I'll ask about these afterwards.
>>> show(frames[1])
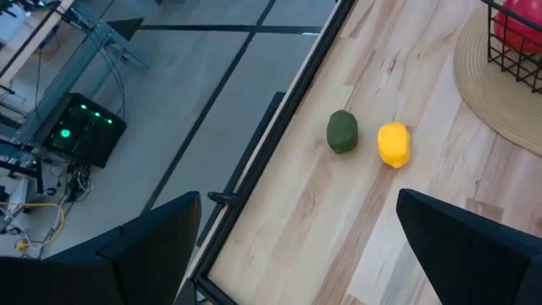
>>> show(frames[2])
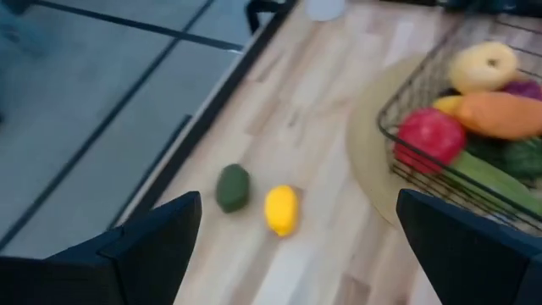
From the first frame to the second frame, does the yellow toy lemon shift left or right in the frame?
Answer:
left
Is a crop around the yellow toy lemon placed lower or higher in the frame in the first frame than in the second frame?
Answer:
higher
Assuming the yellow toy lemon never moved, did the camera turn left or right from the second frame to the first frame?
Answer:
left
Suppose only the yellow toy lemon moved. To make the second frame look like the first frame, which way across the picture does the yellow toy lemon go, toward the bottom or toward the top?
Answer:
toward the top
